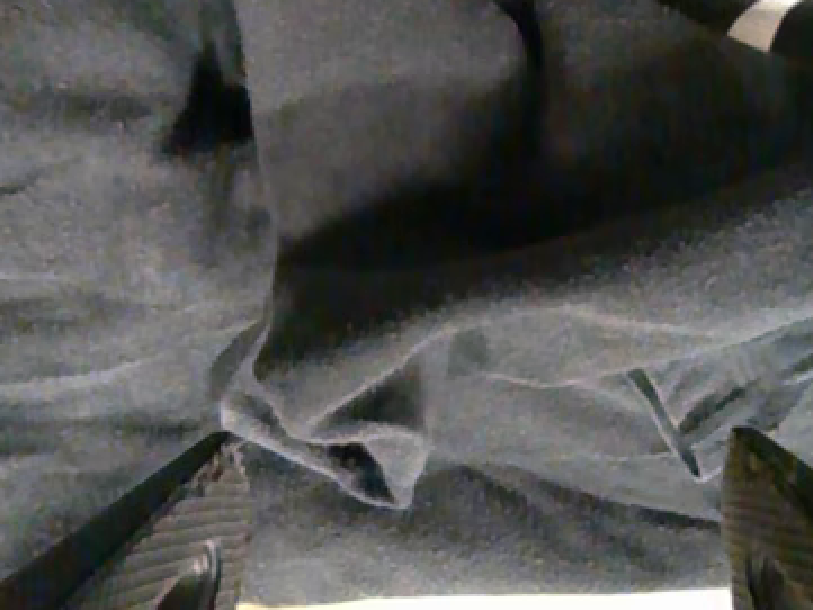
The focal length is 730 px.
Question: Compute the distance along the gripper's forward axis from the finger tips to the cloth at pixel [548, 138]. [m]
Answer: 0.052 meters

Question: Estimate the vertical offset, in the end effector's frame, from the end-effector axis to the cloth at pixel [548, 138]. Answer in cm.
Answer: up: 2.6 centimeters

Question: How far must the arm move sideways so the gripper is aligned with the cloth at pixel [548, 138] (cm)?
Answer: right: 1.1 centimeters

